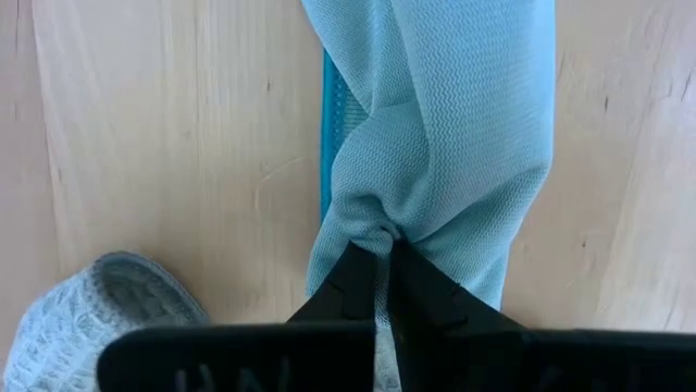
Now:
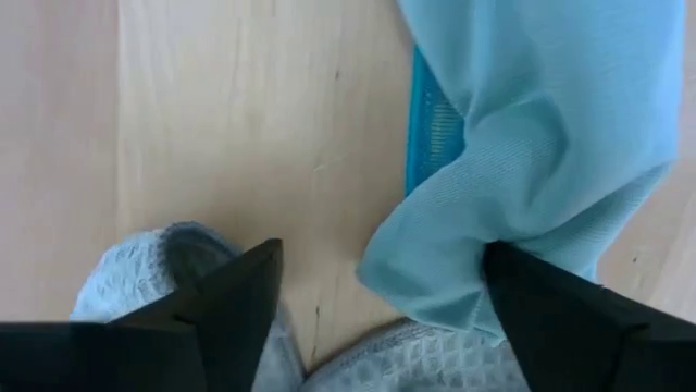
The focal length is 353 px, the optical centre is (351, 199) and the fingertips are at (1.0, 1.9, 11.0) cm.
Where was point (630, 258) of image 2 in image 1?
[579, 243]
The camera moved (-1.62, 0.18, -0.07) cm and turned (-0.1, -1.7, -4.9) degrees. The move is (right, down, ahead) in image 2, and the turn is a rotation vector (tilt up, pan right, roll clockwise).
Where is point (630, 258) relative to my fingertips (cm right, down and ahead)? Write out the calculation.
Match in image 1: (579, 243)
Lens distortion: small
Corrected for the turn = (579, 243) rotated by (0.1, 1.7, 4.9) degrees = (589, 263)
Shift in x = 589 - 630 = -41 px
Pixels from centre = 589 - 351 = 238 px
Depth = (focal length × move right - pixels from centre × move ahead) / shift = (353 × (-1.62) - 238 × (-0.07)) / (-41) = (-571.86 - (-16.66)) / (-41) = -555.2 / (-41) = 13.5 cm
Right of the camera = (x - centre x) × depth / focal length = (630 - 351) × 13.5 / 353 = 10.7 cm
Down from the camera = (y - centre y) × depth / focal length = (258 - 199) × 13.5 / 353 = 2.3 cm
From the fingertips = (right, down, depth) - fingertips = (10.7, 2.3, 13.5) - (1.0, 1.9, 11.0) = (9.7, 0.4, 2.5) cm
Is that point where the fingertips would close? no
